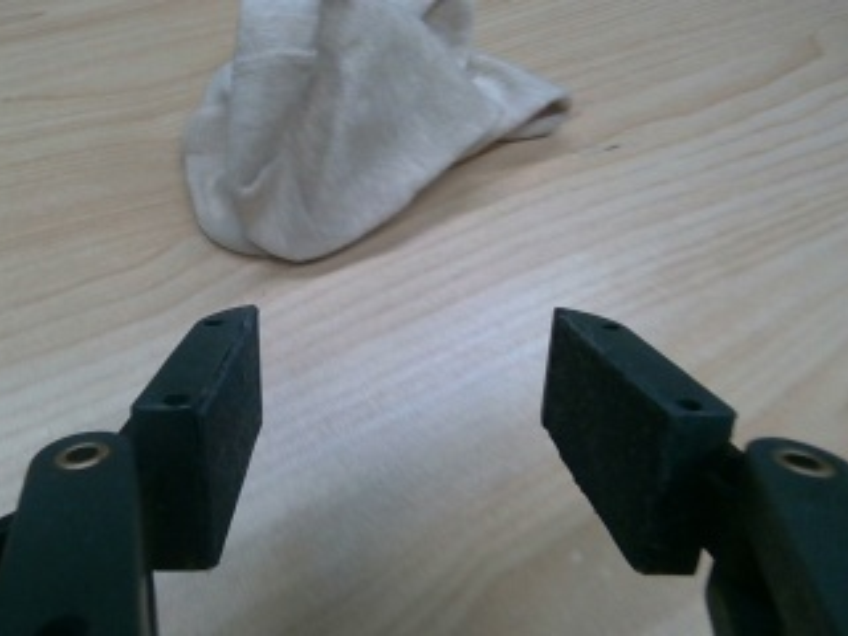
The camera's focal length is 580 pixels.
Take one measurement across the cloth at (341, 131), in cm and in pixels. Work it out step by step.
Physical size ≈ 12.8 cm
Edges: (186, 131), (552, 131)
Apparent size = 552 - 186 = 366 px
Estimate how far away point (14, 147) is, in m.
0.193
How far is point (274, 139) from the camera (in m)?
0.147
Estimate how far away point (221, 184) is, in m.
0.180
